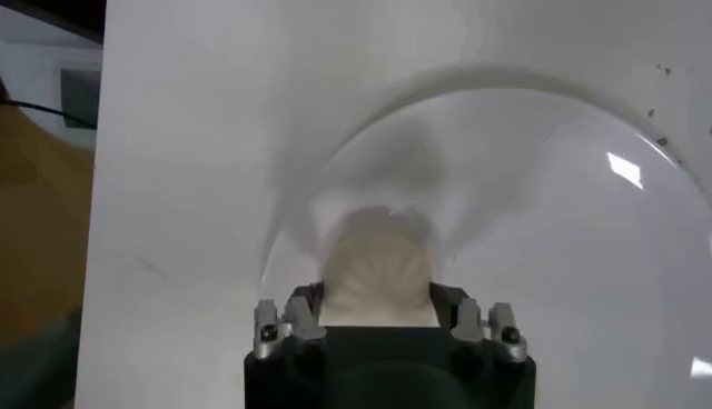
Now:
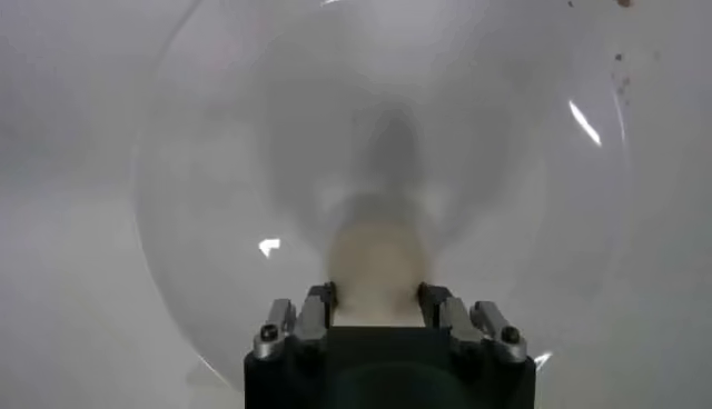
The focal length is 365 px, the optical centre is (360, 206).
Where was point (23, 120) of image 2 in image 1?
[162, 256]
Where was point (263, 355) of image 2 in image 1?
on the gripper
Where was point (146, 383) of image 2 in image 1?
out of view
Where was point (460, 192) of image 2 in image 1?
[556, 323]
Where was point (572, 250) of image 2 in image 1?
[678, 384]
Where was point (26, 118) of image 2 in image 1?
[164, 254]
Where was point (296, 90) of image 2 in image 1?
[401, 231]
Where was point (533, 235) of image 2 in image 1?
[633, 366]
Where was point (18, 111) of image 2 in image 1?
[158, 249]
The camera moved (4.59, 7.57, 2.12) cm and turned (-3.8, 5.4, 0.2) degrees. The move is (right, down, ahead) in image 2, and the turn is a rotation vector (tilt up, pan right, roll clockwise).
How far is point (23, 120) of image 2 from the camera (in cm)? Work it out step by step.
Same point in image 1: (162, 256)
Lens distortion: small
Without the rotation = (162, 256) rotated by (3.8, -5.4, -0.2) degrees = (117, 234)
Disparity in y = 234 - 120 = 114 px
Pixels from centre = 234 - 206 = 28 px
Depth = (focal length * move down - pixels from centre * move ahead) / disparity = (365 * 7.57 - 28 * 2.12) / 114 = (2763.05 - 59.36) / 114 = 2703.69 / 114 = 23.7 cm
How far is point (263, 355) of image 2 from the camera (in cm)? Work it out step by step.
Same point in image 1: it moves with the camera, so can't triangulate
Depth by eye: about 14.0 cm
